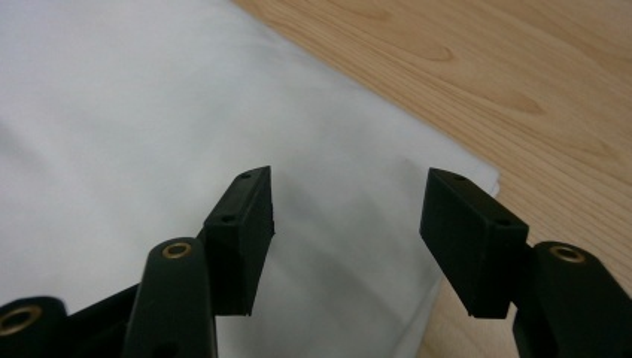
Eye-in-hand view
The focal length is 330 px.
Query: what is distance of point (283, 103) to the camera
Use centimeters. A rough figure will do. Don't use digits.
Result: Fifteen centimetres
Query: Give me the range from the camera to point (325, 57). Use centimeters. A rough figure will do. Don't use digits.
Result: Seventeen centimetres
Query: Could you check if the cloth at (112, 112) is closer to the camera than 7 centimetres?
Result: No
